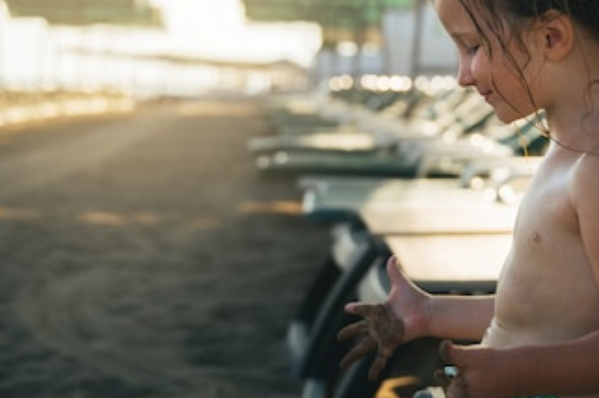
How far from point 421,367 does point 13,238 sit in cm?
361

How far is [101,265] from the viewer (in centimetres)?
570

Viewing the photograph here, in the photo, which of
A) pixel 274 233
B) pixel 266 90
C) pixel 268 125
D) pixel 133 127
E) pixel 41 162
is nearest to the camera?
pixel 274 233

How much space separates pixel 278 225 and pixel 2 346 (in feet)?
10.8

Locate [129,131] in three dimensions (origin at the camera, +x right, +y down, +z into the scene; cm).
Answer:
(-320, -128, 1923)

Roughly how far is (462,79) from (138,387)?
8.12 feet

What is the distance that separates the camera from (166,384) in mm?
3571

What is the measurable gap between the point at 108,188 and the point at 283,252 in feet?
12.3

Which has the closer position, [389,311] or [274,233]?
[389,311]

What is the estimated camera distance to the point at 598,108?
4.21ft

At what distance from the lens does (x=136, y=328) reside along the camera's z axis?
4.33m

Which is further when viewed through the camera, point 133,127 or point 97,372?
point 133,127

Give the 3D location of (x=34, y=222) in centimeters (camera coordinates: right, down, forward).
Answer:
(-186, 16, 726)

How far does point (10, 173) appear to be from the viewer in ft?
35.1

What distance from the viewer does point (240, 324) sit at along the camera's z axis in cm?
439

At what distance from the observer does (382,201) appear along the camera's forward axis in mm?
4496

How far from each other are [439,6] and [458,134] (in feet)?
26.6

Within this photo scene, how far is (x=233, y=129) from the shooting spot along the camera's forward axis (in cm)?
1979

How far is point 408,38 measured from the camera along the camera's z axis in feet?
105

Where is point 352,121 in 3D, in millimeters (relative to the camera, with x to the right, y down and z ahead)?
(663, -965, 12591)

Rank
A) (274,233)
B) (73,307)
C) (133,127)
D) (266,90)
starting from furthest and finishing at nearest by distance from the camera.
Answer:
1. (266,90)
2. (133,127)
3. (274,233)
4. (73,307)

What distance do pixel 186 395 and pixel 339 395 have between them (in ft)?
2.67
